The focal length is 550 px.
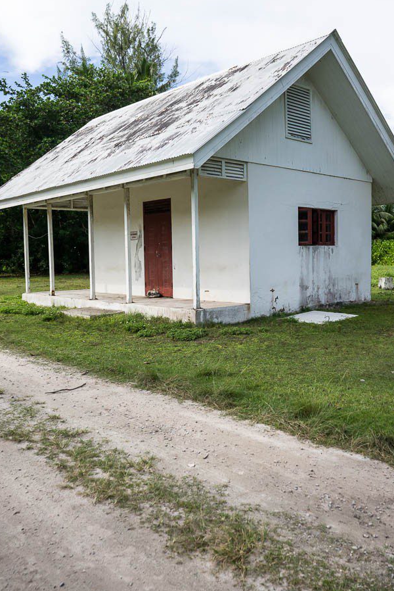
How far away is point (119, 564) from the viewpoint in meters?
2.71

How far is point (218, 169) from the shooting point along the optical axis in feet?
33.6

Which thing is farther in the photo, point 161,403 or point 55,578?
point 161,403

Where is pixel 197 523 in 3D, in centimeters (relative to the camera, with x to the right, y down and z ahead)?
(0, 126, 304)

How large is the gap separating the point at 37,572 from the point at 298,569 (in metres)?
1.26

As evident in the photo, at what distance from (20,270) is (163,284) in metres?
17.6

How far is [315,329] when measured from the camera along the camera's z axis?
32.5 feet

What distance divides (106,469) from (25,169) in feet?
49.1

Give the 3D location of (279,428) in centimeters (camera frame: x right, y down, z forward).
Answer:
(69, 112, 461)

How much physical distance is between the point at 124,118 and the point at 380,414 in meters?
13.2

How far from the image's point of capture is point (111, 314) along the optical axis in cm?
1133

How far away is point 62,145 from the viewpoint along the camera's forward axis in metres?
17.5

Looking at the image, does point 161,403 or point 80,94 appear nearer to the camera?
point 161,403

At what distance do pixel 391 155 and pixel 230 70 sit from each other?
444 centimetres

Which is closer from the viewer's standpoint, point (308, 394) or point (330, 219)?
point (308, 394)

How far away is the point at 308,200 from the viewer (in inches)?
486

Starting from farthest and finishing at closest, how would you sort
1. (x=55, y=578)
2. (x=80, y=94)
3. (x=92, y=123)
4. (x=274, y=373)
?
(x=80, y=94) → (x=92, y=123) → (x=274, y=373) → (x=55, y=578)

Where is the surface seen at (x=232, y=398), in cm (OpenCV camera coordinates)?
(35, 101, 542)

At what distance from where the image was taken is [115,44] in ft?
130

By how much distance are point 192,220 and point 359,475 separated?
6.56 meters

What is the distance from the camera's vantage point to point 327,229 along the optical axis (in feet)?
43.0

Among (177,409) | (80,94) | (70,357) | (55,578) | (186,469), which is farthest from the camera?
(80,94)

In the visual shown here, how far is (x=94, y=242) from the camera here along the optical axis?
48.4 ft
